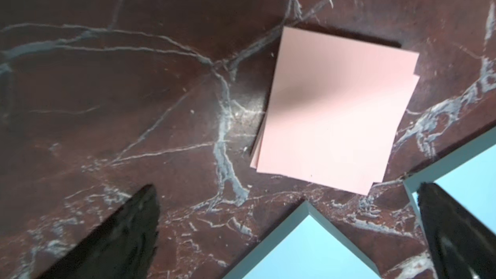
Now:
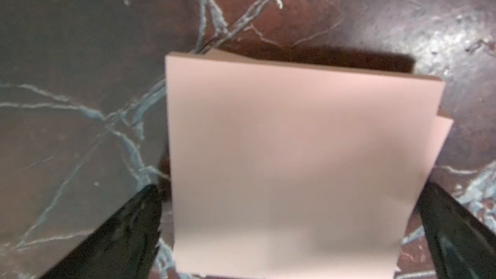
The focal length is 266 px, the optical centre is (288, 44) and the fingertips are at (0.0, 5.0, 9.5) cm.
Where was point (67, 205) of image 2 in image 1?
[164, 127]
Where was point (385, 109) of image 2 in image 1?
[392, 67]
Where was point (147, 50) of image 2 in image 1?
[252, 22]
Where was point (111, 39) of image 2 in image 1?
[231, 13]
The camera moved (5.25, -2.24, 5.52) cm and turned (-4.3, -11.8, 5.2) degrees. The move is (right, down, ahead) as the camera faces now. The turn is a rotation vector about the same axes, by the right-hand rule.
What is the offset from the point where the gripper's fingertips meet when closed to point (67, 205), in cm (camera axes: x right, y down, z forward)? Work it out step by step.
Same point in image 1: (164, 127)
Lens distortion: small
With the camera's turn undone = (164, 127) rotated by (4.3, 11.8, -5.2) degrees = (234, 108)
Shift in x = 234 - 67 = 167 px
Pixels from centre = 234 - 288 = -54 px
Depth = (focal length * move right - pixels from centre * move ahead) / shift = (266 * 5.25 - (-54) * 5.52) / 167 = (1396.5 - (-298.08)) / 167 = 1694.58 / 167 = 10.1 cm
Right of the camera ~ -8.4 cm
Down from the camera ~ 5.7 cm
From the fingertips = (right, down, depth) - fingertips = (-8.4, 5.7, 10.1) - (0.0, 5.0, 9.5) = (-8.4, 0.7, 0.6) cm
Between the fingers? no
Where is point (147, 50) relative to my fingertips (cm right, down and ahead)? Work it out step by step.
Same point in image 1: (252, 22)
Lens distortion: small
With the camera's turn undone = (252, 22) rotated by (4.3, 11.8, -5.2) degrees = (304, 3)
Shift in x = 304 - 147 = 157 px
Pixels from centre = 304 - 288 = 16 px
Depth = (focal length * move right - pixels from centre * move ahead) / shift = (266 * 5.25 - 16 * 5.52) / 157 = (1396.5 - 88.32) / 157 = 1308.18 / 157 = 8.3 cm
Right of the camera = (x - centre x) * depth / focal length = (147 - 288) * 8.3 / 266 = -4.4 cm
Down from the camera = (y - centre y) * depth / focal length = (50 - 44) * 8.3 / 266 = 0.2 cm
From the fingertips = (right, down, depth) - fingertips = (-4.4, 0.2, 8.3) - (0.0, 5.0, 9.5) = (-4.4, -4.8, -1.2) cm
Between the fingers? no
